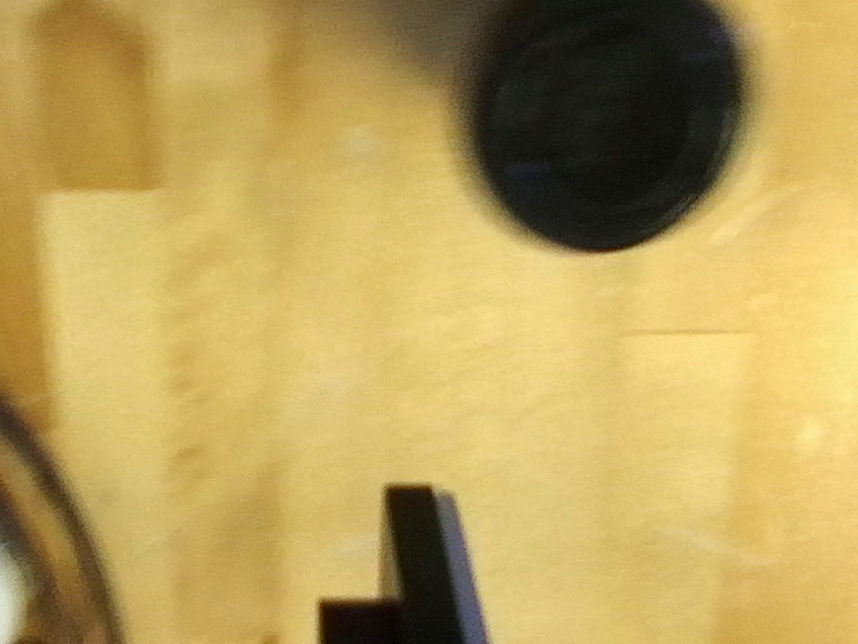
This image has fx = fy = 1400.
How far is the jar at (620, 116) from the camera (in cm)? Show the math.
Physical size ~ 4.2 cm
Endpoints: (464, 114), (742, 119)
Size in pixels = sqrt((742 - 464)**2 + (119 - 114)**2) = 278 px
Depth = focal length * physical size / size in pixels = 1400 * 4.2 / 278 = 21.2 cm
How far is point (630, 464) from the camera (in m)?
0.348
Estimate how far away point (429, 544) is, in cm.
13.1
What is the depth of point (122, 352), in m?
0.346
